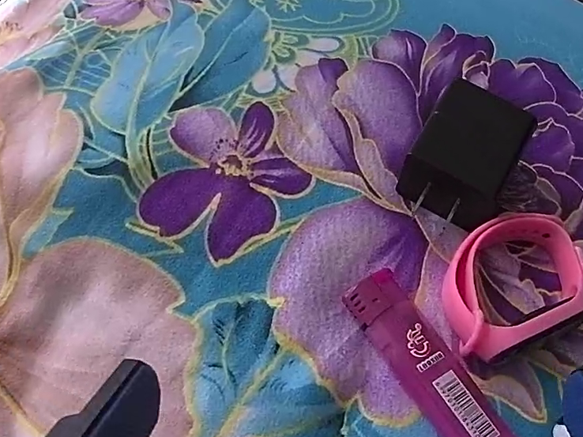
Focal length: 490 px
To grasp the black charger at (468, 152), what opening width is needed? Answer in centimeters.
Just about 3.7 centimeters.
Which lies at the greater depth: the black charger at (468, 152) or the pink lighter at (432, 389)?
The farther one is the black charger.
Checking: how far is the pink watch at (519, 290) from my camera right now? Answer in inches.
6.9 inches or so.
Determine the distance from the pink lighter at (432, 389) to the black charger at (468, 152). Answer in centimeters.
That's roughly 8.8 centimeters.
